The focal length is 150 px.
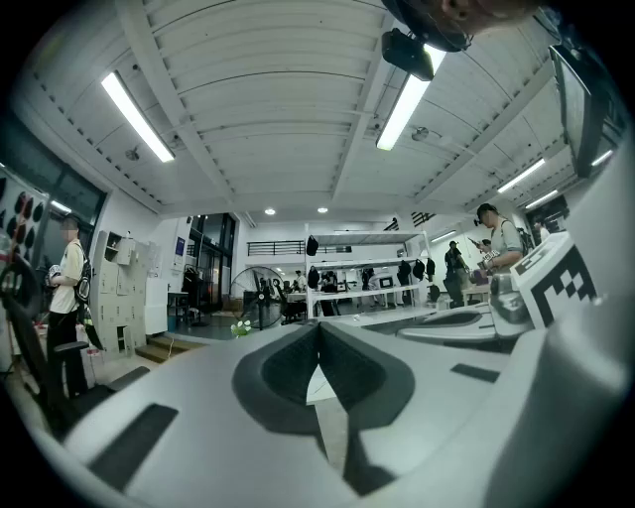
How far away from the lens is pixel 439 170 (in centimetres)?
206.6

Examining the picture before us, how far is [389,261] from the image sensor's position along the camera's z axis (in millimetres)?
2013

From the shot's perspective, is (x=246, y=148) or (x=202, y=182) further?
(x=202, y=182)

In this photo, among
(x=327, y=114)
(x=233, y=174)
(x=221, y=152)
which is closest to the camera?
(x=327, y=114)

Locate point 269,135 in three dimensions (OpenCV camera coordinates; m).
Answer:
(-0.579, -1.398, 1.508)

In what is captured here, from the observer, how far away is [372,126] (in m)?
1.45

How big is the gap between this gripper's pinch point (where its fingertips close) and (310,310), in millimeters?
1751

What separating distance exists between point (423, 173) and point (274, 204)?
280.5 centimetres

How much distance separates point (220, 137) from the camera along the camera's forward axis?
138.5 centimetres

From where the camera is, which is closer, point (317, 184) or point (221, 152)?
point (221, 152)

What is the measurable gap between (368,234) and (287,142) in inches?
66.13

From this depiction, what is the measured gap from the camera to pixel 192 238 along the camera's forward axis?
3997mm

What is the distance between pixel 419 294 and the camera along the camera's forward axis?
2329 millimetres

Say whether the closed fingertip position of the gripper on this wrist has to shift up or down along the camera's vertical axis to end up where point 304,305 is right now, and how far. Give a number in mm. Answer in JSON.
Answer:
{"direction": "down", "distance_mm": 1128}

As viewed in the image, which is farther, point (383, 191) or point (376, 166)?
point (383, 191)

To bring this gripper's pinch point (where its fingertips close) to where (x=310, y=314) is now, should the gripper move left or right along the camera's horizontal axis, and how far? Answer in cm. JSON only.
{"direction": "left", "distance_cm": 9.4}

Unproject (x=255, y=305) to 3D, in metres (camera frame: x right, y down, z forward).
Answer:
(-0.776, 0.689, 1.746)

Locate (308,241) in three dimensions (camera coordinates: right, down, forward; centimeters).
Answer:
(-11.9, -11.6, 193.3)

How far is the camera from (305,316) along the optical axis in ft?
11.10

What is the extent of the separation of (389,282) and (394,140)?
1.87 meters

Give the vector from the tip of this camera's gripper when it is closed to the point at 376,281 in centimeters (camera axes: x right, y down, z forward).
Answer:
(86.6, 40.2, 198.7)

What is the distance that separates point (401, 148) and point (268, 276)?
261.7 centimetres

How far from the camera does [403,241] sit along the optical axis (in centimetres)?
265.1

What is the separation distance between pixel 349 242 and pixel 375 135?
65.11 inches

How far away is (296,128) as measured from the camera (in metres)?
1.46

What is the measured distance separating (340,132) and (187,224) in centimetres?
431.9

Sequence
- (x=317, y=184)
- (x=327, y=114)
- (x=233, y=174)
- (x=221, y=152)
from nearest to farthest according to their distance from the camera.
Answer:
(x=327, y=114), (x=221, y=152), (x=233, y=174), (x=317, y=184)
